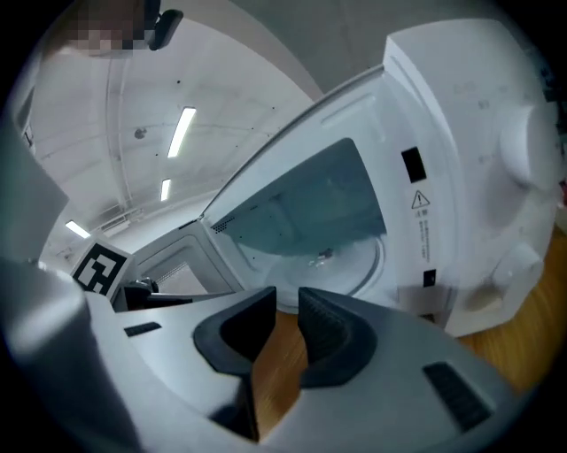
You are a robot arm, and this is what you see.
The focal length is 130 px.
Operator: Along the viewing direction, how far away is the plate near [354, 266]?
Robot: I'd estimate 0.213 m.
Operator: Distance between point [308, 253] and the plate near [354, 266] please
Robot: Roughly 0.134 m in a straight line.
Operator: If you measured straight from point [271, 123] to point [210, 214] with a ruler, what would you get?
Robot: 3.957 m
